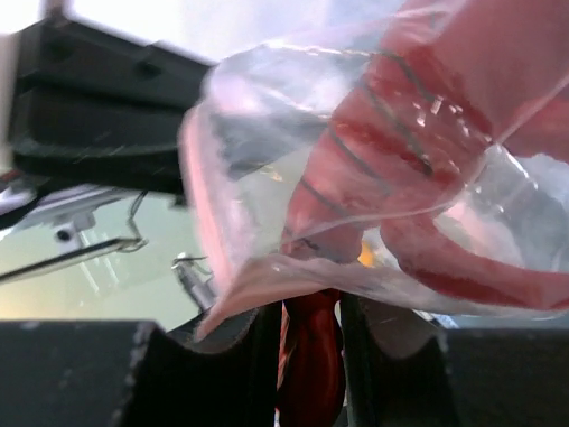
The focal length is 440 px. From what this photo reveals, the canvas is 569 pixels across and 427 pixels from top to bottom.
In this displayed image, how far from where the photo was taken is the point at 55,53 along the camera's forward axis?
166 mm

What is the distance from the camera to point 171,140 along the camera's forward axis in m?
0.183

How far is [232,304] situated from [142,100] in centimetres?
11.5

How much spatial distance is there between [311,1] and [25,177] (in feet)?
2.166

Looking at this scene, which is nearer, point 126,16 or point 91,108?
point 91,108

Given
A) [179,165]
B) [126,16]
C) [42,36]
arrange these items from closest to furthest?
[42,36] → [179,165] → [126,16]

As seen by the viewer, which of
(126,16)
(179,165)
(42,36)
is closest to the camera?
(42,36)

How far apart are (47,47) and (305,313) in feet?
0.456

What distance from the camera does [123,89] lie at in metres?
0.175

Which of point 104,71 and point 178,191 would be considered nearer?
point 104,71

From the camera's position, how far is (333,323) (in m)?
0.118

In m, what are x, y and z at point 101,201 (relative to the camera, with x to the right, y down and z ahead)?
(-0.324, -0.024, 0.780)

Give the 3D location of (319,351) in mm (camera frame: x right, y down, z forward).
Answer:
(9, 36, 115)

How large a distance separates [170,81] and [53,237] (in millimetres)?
693

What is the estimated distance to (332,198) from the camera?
0.113m

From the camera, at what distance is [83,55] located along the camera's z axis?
0.170 metres

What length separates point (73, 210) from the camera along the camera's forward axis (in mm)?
769

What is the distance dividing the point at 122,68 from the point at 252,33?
0.596m

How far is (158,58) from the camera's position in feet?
0.602

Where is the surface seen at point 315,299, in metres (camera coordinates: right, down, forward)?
(0.008, 0.023, 0.118)

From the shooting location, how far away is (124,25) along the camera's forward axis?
64.3 cm

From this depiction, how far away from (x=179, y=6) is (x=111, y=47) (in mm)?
551
